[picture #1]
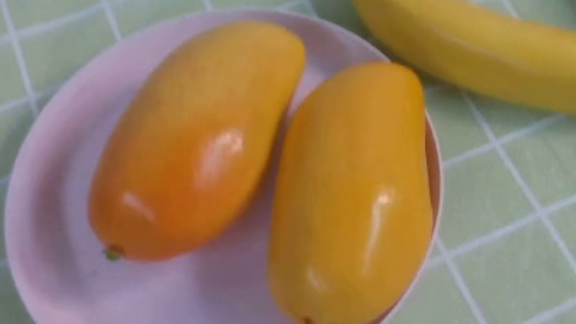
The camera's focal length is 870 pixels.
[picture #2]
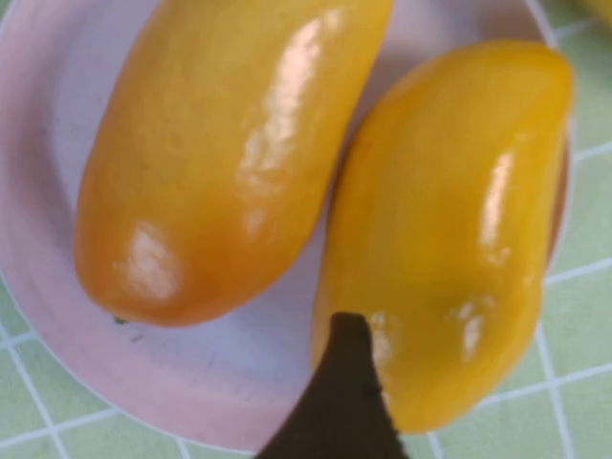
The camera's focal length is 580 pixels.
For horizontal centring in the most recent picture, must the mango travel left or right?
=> Left.
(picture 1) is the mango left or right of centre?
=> Left.
